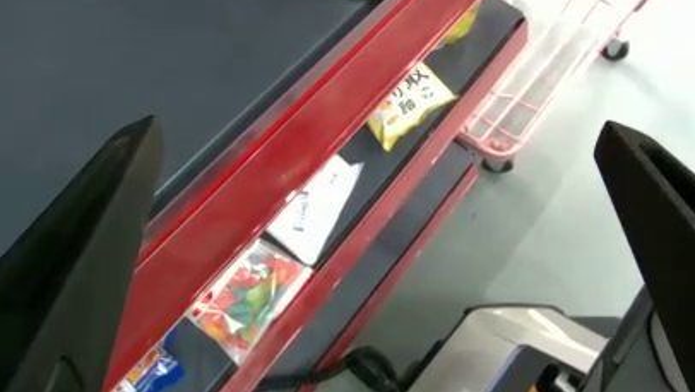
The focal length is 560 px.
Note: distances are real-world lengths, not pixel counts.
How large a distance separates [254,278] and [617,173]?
0.513 meters

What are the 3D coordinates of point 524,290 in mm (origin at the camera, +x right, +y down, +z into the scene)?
(373, 199, 1205)

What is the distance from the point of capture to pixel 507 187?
4.250 ft

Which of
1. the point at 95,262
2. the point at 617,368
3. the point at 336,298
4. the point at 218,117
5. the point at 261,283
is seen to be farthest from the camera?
the point at 336,298

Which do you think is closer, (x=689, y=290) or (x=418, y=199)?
(x=689, y=290)

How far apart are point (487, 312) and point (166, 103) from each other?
2.703 feet

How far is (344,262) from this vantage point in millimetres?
664

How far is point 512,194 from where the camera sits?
1291 mm

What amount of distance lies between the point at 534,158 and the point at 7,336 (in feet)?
4.471

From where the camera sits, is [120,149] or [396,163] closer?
[120,149]

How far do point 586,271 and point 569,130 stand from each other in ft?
1.167

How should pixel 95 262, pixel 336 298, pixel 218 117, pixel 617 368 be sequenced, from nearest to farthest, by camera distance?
pixel 95 262, pixel 218 117, pixel 617 368, pixel 336 298

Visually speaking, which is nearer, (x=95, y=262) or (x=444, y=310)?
(x=95, y=262)

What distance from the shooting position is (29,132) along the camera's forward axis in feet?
0.721

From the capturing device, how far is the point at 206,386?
568 millimetres

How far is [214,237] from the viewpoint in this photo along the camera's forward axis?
22.7cm

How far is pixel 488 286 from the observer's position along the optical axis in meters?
1.194

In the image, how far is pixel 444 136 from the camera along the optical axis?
75.1 cm

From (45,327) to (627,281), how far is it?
136.9 centimetres

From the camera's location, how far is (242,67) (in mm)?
240

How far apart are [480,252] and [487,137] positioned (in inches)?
9.74

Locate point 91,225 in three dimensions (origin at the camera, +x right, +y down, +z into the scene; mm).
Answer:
(-41, 5, 89)

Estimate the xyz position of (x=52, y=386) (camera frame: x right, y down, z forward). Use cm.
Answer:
(-4.0, 2.6, 7.6)
